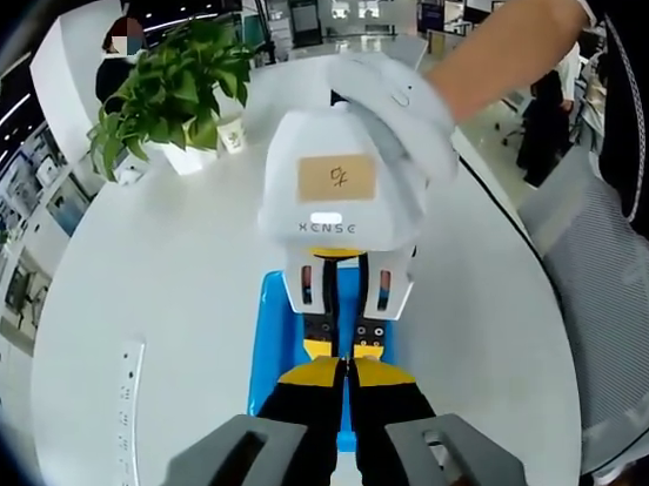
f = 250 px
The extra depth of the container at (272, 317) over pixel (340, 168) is 16 cm.
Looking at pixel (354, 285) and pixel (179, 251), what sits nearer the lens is pixel (354, 285).
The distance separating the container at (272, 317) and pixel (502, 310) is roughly 26 cm.
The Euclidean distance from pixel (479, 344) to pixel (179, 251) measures 44 cm.
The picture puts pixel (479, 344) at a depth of 21 cm.
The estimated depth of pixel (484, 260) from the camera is 27 cm.
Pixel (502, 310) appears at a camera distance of 23 cm.
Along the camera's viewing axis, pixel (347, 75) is 8 cm out.
